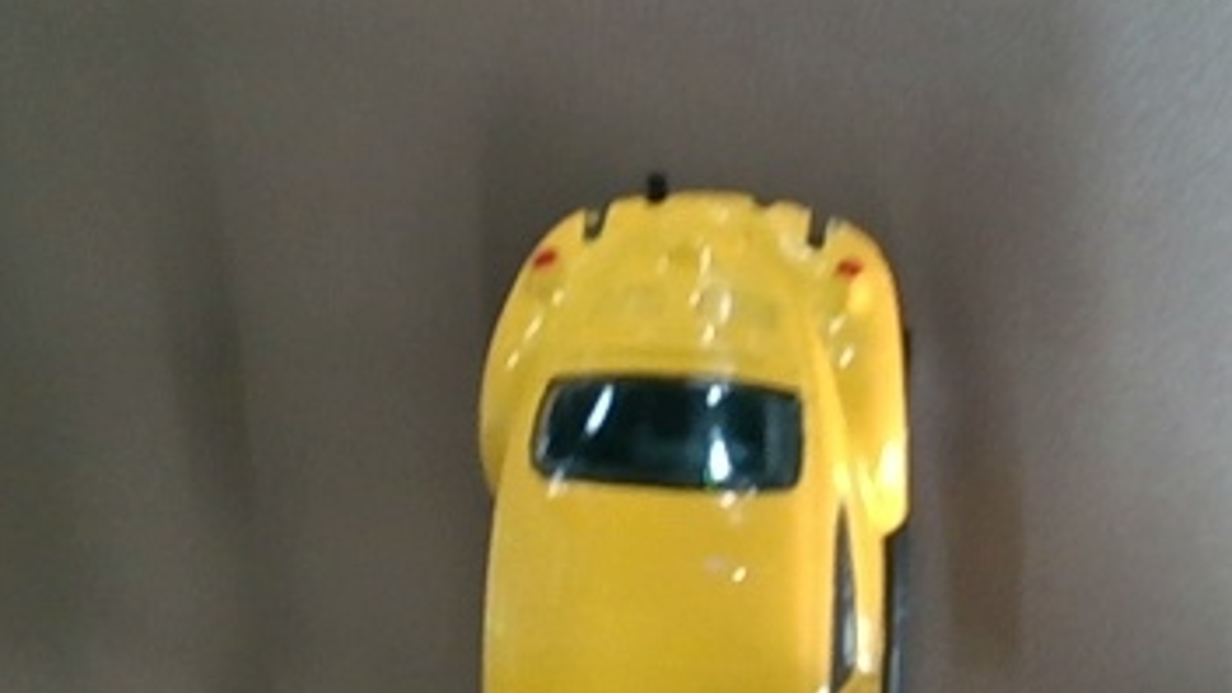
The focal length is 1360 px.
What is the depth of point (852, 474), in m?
0.134
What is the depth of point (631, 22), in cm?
15.3
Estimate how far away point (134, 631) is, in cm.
17.4
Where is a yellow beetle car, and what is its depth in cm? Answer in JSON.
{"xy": [691, 418], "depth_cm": 12.7}
